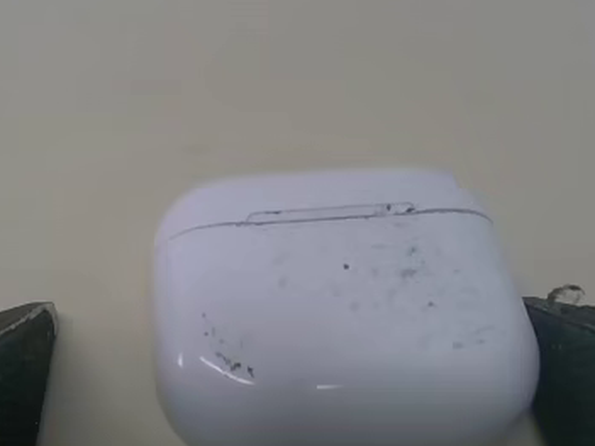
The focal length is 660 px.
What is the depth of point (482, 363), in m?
0.079
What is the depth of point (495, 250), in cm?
9.0
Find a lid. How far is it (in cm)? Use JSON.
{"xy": [331, 194], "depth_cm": 9.3}
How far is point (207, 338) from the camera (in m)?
0.080
